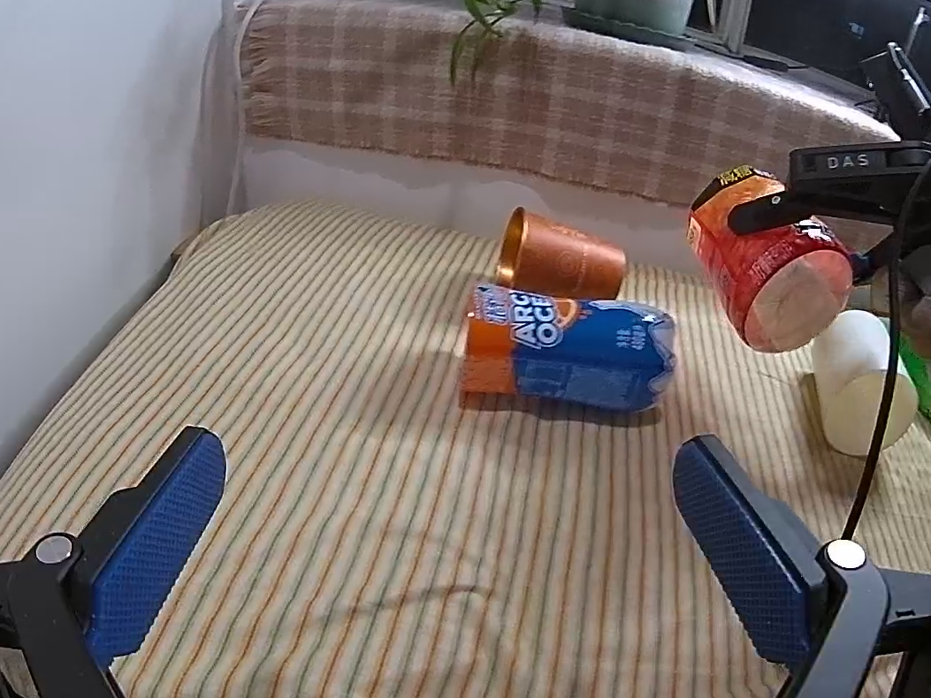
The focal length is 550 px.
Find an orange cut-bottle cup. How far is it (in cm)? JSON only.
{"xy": [553, 260], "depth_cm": 36.4}
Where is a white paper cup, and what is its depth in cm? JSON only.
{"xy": [851, 351], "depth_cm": 28.8}
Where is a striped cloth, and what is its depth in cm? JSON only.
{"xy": [409, 579], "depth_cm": 21.0}
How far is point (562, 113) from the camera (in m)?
0.435
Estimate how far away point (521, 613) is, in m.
0.200
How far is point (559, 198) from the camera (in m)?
0.475
